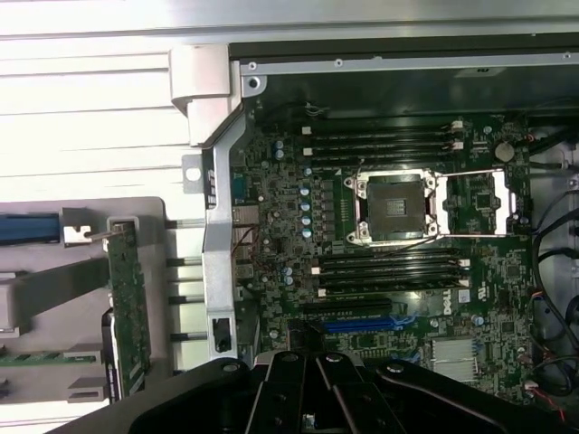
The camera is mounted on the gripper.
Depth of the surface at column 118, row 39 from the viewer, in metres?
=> 0.363
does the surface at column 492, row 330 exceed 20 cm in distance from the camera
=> yes
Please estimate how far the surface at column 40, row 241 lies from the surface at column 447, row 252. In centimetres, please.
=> 37.8
